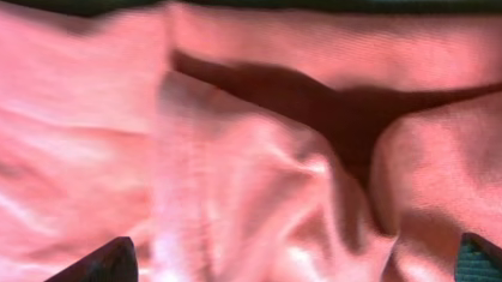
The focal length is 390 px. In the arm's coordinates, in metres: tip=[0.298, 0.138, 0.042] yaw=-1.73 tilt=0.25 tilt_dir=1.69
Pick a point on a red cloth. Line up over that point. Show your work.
Red cloth: at (292, 144)
Going straight down, the gripper lands at: (316, 192)
Gap right in the picture ≈ -0.008 m
Gap up in the picture ≈ 0.014 m
Picture right, in the arm's axes = (cos(yaw), sin(yaw)) = (cos(-1.73), sin(-1.73)) = (-0.159, -0.987)
Picture up, in the arm's axes = (-sin(yaw), cos(yaw)) = (0.987, -0.159)
Move = gap right × picture right + gap up × picture up = -0.008 × (-0.159, -0.987) + 0.014 × (0.987, -0.159) = (0.015, 0.006) m
Target = tip + move = (0.298, 0.138) + (0.015, 0.006) = (0.313, 0.144) m
Distance to move = √(0.015² + 0.006²) = 0.016 m
Lined up before moving (within 0.02 m)? 0.016 < 0.02, so yes
